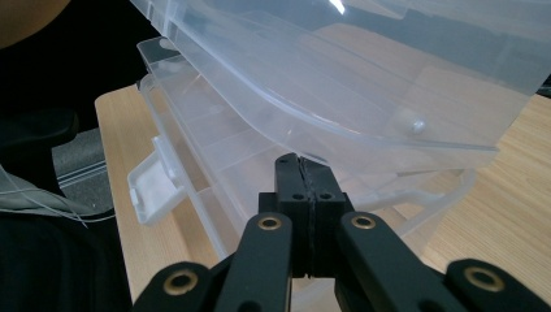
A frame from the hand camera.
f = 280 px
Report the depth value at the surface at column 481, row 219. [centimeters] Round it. Around 28 cm.
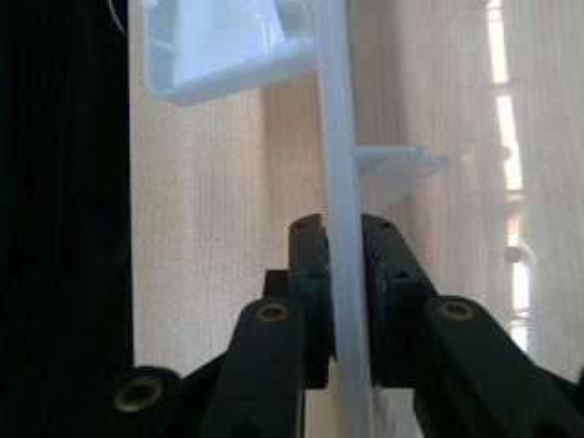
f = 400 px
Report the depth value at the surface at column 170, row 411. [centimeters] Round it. Around 5 cm.
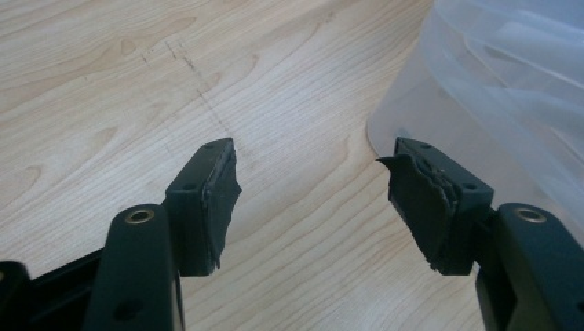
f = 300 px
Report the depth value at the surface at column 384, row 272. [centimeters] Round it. Around 19 cm.
